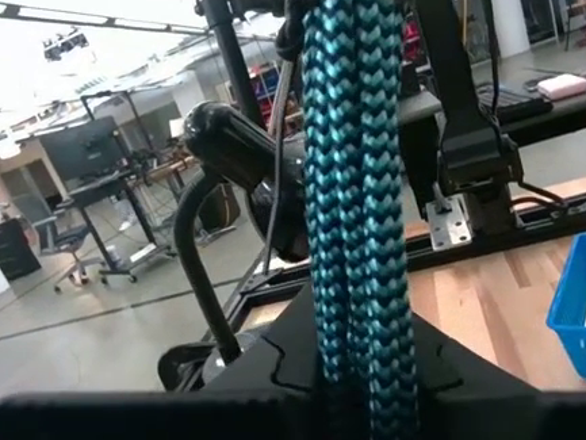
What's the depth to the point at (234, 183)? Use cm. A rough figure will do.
The distance between the lens and the point at (234, 183) is 39 centimetres.
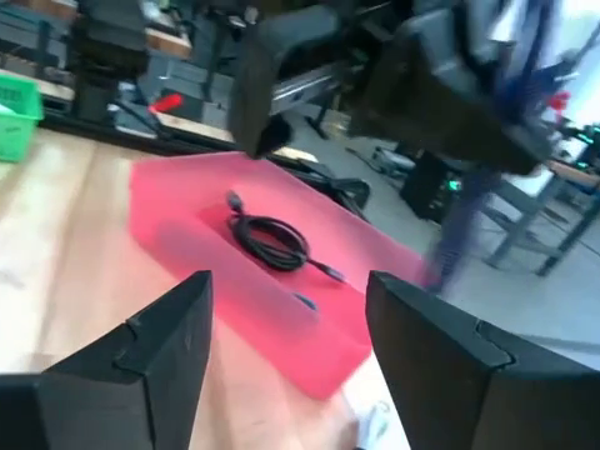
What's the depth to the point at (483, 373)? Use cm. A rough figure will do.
The distance between the lens and the point at (483, 373) is 6 centimetres.
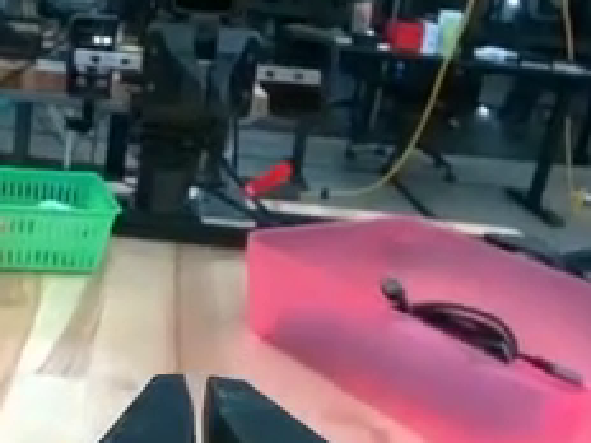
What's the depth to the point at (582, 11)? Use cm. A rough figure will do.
The distance between the lens and the point at (582, 11) is 481 centimetres.
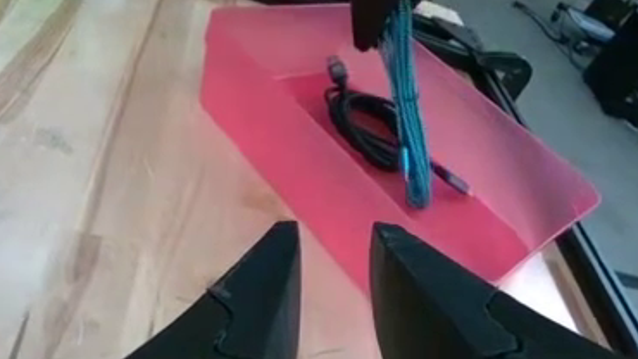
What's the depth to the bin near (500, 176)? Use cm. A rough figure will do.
The distance between the lens and the bin near (500, 176) is 45 centimetres.
